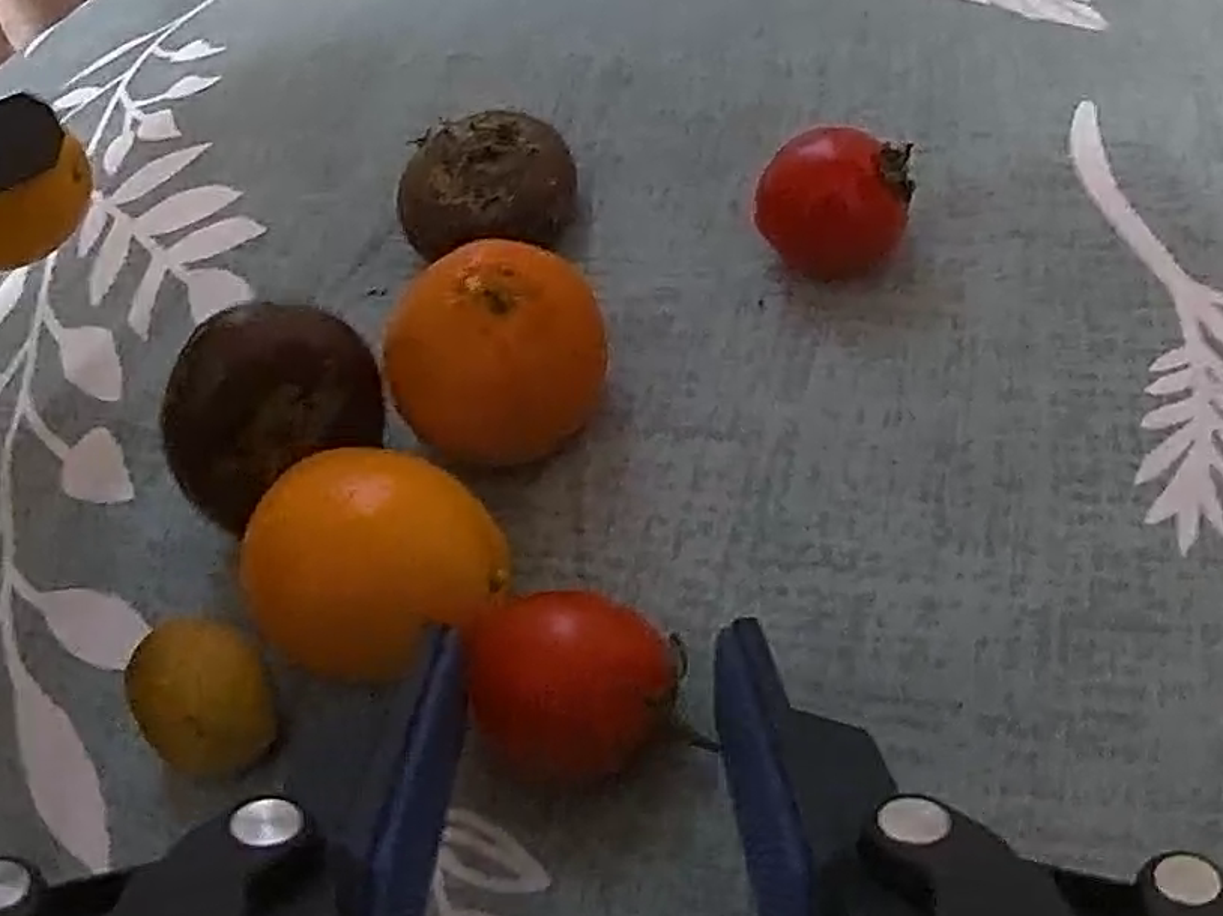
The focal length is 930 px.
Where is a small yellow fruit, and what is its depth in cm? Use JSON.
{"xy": [202, 694], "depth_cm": 12.7}
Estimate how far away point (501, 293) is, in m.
0.150
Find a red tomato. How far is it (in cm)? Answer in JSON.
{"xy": [568, 683], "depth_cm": 11.6}
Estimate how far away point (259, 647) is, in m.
0.151
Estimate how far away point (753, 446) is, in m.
0.156
